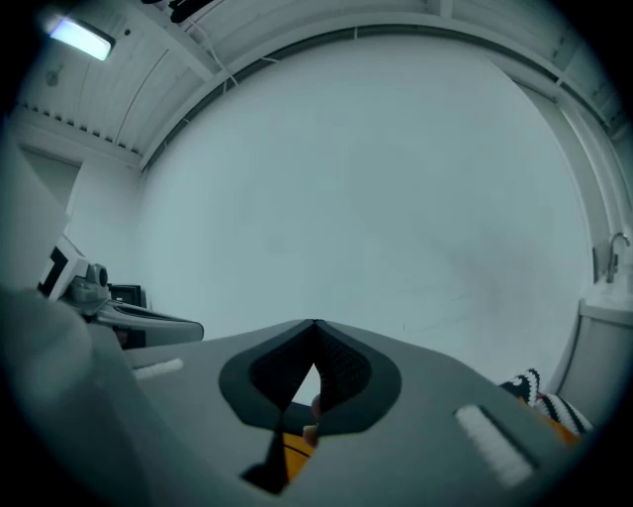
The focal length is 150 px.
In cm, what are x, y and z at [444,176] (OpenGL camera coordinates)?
(35.8, 20.6, -32.6)

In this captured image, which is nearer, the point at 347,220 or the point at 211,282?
the point at 347,220

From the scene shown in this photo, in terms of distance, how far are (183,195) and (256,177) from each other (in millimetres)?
649

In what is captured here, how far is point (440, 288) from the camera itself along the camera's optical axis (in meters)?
0.312

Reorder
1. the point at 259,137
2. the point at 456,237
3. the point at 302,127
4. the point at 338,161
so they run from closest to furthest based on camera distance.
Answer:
the point at 456,237
the point at 338,161
the point at 302,127
the point at 259,137

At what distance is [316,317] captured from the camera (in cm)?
40.6

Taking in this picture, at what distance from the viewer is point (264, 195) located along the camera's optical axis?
0.504 meters

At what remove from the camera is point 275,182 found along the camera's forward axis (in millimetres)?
495

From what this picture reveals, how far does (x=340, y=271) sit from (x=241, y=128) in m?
0.875

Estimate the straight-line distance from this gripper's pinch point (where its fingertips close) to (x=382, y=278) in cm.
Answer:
30.8

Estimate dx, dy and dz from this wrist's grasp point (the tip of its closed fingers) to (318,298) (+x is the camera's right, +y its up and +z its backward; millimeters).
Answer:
(9, -84, -302)

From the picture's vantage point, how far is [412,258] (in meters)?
0.342

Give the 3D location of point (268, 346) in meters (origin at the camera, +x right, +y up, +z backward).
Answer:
(-0.026, -0.050, -0.068)

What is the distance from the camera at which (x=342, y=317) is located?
383 millimetres

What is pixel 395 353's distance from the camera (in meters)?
0.061

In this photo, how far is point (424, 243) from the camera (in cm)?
33.6

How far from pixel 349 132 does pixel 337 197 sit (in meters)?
0.251

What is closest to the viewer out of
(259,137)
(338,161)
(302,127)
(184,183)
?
(338,161)

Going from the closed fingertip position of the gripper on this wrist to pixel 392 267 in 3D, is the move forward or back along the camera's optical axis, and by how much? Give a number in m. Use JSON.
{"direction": "forward", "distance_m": 0.251}

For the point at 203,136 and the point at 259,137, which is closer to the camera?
the point at 259,137

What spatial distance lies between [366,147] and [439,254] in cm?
37.9

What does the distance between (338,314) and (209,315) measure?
576 mm

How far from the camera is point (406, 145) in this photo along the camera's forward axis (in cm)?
36.4

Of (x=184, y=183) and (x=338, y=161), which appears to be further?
(x=184, y=183)

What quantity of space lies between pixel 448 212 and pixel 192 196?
3.751ft

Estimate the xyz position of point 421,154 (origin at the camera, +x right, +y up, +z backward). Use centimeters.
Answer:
(30.8, 28.1, -34.9)

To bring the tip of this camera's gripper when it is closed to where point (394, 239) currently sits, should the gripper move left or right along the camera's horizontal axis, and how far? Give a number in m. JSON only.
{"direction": "right", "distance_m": 0.203}
